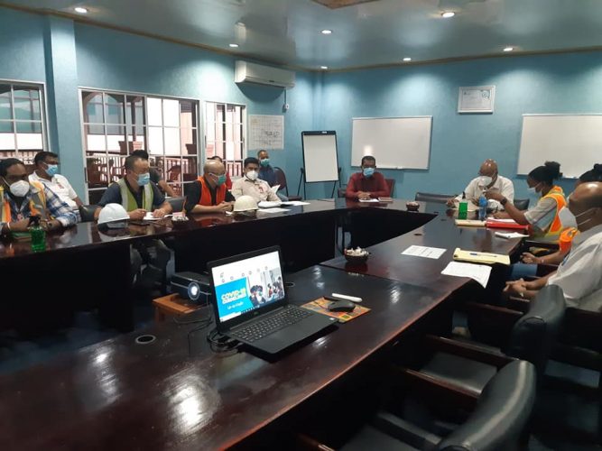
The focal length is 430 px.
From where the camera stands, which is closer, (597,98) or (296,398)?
(296,398)

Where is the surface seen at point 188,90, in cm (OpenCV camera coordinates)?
(-148, -177, 559)

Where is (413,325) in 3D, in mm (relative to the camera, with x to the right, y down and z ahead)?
(407, 359, 1535)

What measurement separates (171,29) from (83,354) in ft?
14.6

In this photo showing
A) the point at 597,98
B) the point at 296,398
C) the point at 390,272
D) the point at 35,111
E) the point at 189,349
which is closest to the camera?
the point at 296,398

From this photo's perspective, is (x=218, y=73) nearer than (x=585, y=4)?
No

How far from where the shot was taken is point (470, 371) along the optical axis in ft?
5.66

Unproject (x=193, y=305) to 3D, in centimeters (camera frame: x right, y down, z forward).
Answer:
(-62, 46, 244)

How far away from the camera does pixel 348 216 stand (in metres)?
4.88

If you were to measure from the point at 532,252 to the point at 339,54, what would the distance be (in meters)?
4.01

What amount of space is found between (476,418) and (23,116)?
4964 millimetres

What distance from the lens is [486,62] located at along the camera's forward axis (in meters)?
5.98

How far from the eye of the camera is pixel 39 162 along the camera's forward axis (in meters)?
3.94

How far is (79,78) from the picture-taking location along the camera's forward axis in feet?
14.9

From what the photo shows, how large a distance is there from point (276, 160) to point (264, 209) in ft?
10.4

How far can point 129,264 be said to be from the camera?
113 inches

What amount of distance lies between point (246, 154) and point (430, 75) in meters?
3.02

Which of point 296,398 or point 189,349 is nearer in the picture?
point 296,398

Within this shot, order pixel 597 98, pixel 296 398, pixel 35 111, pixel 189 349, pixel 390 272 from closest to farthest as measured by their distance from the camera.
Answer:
pixel 296 398
pixel 189 349
pixel 390 272
pixel 35 111
pixel 597 98

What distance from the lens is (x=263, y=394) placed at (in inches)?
42.9

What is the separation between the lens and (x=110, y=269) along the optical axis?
115 inches

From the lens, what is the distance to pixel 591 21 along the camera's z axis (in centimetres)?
416

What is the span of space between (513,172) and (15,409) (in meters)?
6.31
